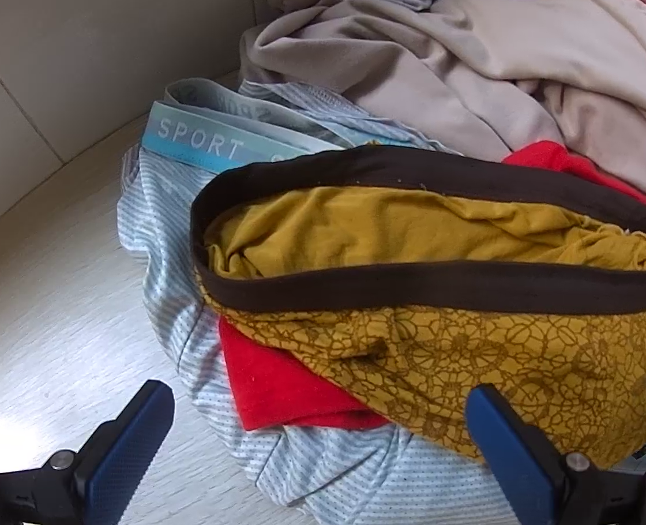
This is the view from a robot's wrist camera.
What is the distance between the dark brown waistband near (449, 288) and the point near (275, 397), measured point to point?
Roughly 91 mm
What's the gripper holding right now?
Nothing, the jaws are open
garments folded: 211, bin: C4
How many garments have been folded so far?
211 garments have been folded so far.
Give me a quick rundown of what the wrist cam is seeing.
A loose pile of clothes sits on a pale wood-grain surface next to a light wall. A mustard patterned garment with a dark waistband is on top, with red, light-blue striped and beige fabric around it. Two gripper fingers with blue pads show at the bottom of the frame.
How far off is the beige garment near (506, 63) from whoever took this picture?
Roughly 196 mm
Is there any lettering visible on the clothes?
Yes, the light-blue band has lettering on it.
